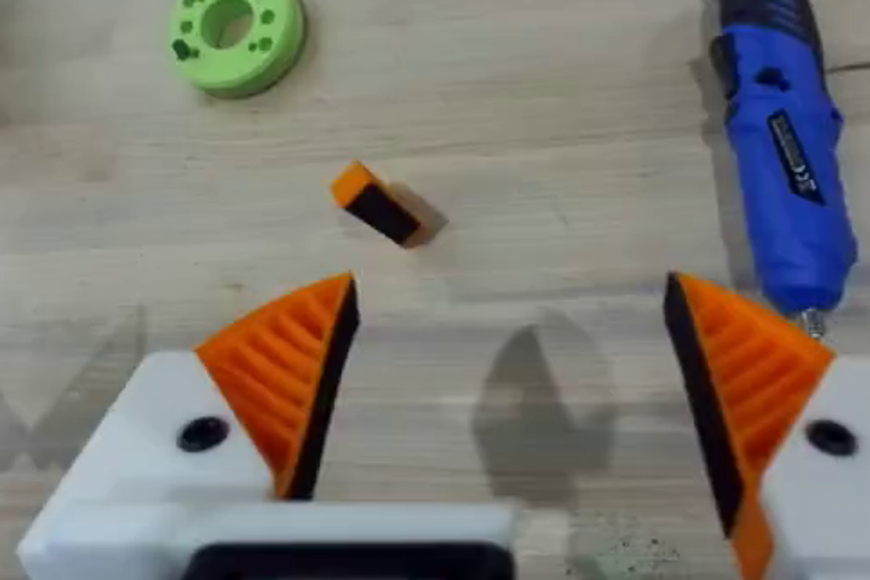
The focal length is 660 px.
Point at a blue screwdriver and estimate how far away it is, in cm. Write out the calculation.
Pixel: (784, 115)
Opposite edges: (730, 145), (839, 123)
Size in the image = √((839 − 730)² + (145 − 123)²) = 111 px
Actual size ≈ 5.3 cm
Depth = focal length × actual size ÷ size in the image = 660 × 5.3 ÷ 111 = 31.5 cm
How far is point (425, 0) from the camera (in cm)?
42.0
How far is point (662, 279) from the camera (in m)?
0.357
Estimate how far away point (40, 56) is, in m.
0.468
